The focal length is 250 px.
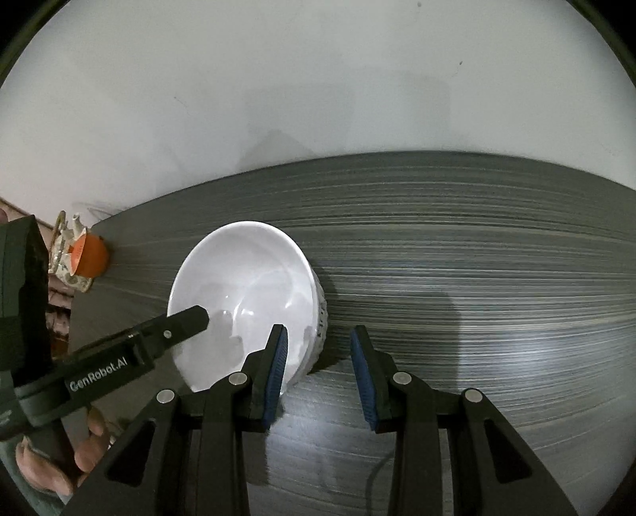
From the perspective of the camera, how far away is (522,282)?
0.143 m

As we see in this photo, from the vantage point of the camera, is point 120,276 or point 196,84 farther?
point 120,276

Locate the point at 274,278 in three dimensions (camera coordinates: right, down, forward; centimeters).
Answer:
(-3.2, 0.7, 18.2)

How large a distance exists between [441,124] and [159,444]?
28.7 centimetres

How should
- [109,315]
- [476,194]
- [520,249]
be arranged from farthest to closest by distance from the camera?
[109,315]
[476,194]
[520,249]

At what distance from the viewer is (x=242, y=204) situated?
0.255 meters

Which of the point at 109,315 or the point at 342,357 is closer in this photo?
the point at 342,357

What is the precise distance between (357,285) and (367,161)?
0.125 m

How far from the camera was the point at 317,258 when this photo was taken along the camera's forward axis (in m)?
0.204

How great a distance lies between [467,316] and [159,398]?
7.31 inches

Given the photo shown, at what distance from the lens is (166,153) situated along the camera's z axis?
25.5 cm

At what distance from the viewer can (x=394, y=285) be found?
17.7cm

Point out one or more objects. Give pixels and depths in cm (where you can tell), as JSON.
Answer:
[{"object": "patterned teapot", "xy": [65, 233]}, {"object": "orange cup", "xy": [91, 258]}, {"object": "dark grey table", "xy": [477, 238], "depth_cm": 16.7}, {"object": "white bowl", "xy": [246, 278], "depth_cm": 18.3}]

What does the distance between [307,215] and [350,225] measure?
43 mm

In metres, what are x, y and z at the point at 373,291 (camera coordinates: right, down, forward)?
(0.042, 0.016, 0.180)

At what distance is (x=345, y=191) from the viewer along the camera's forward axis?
8.57 inches

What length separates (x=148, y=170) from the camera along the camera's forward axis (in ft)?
0.930

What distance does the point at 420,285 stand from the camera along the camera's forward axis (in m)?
0.171
